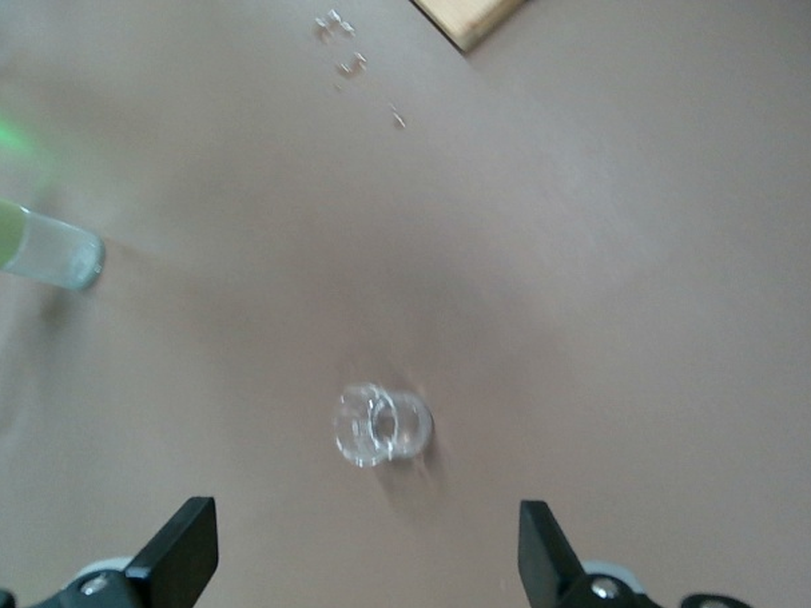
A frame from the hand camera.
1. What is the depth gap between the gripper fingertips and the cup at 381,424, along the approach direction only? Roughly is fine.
20cm.
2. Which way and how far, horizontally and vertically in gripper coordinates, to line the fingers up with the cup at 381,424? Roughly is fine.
Left by 1cm and down by 4cm.
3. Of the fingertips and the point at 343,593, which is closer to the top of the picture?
The fingertips.
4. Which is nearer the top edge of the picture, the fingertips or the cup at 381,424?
The cup at 381,424.
